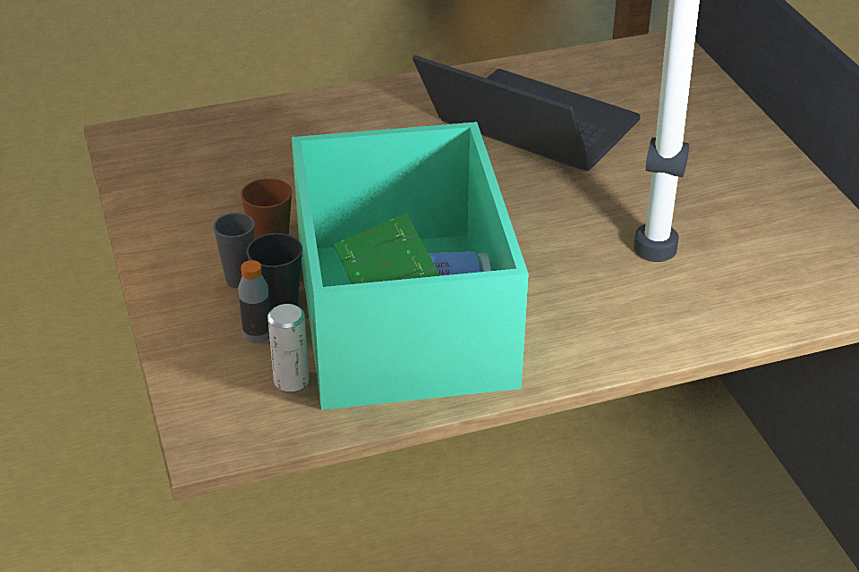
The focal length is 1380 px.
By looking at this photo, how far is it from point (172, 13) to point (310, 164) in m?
2.398

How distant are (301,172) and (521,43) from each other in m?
2.291

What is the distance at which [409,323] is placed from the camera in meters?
1.946

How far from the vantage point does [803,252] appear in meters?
2.322

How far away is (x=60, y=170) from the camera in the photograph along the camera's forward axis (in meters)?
3.729

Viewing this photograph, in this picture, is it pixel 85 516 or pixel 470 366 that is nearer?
pixel 470 366

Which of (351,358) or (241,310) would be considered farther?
(241,310)

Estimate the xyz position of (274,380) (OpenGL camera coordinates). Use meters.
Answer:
(-0.232, -0.141, -2.054)

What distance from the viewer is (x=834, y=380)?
8.573ft

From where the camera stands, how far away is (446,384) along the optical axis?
79.97 inches

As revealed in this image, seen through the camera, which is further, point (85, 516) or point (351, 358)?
point (85, 516)

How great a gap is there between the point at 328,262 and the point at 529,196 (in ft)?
1.302

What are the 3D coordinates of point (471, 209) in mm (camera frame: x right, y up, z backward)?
(69, 127, -2286)

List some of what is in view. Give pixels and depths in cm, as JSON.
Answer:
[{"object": "cup", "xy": [267, 206], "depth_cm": 233.1}]

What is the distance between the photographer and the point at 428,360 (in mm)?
1995

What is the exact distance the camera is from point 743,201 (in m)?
2.437

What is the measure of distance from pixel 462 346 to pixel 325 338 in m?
0.201

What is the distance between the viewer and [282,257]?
2.193 metres
